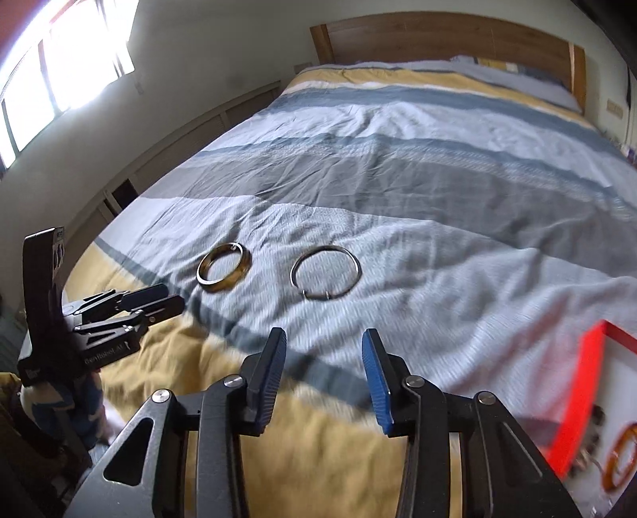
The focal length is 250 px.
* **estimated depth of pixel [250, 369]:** 3.4in
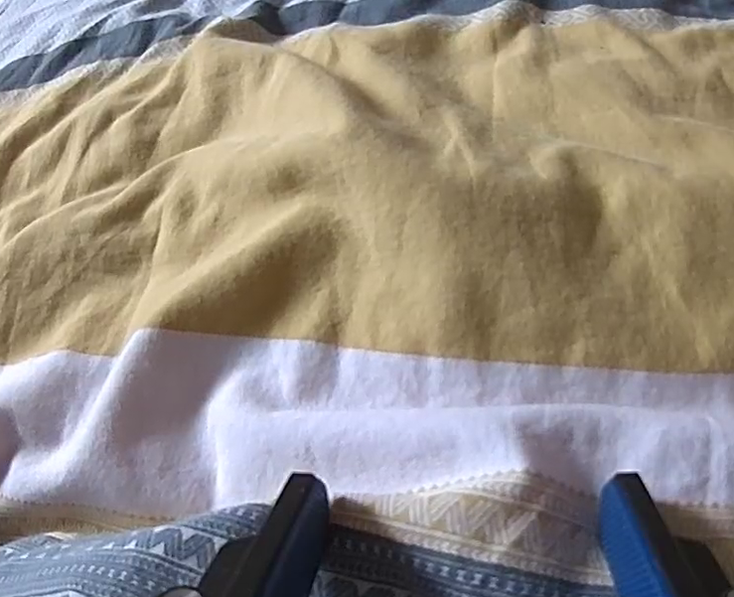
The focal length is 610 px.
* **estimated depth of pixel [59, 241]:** 8.4in
